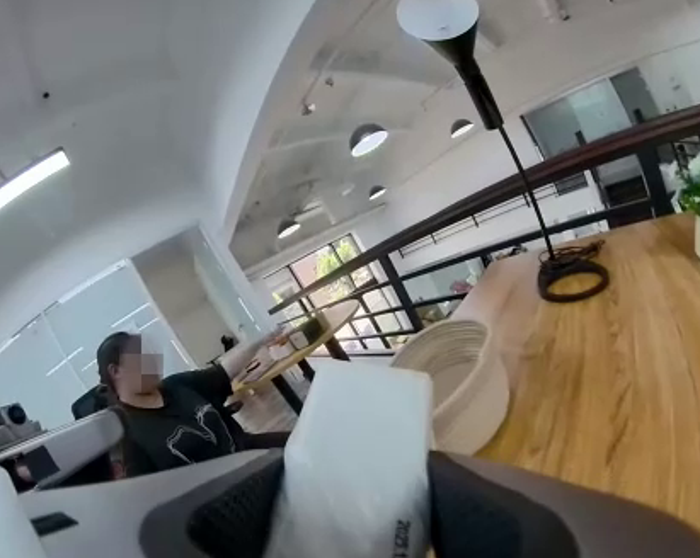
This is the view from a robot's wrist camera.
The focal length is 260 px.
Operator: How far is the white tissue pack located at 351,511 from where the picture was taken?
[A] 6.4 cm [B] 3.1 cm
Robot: A
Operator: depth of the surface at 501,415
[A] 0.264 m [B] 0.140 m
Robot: A
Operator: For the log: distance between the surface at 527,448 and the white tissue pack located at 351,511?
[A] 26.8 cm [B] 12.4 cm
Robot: A
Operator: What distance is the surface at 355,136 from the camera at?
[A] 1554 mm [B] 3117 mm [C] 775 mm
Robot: B
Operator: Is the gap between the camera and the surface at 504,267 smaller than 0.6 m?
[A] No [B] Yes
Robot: A
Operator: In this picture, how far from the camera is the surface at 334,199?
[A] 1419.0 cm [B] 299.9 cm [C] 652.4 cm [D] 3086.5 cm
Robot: C
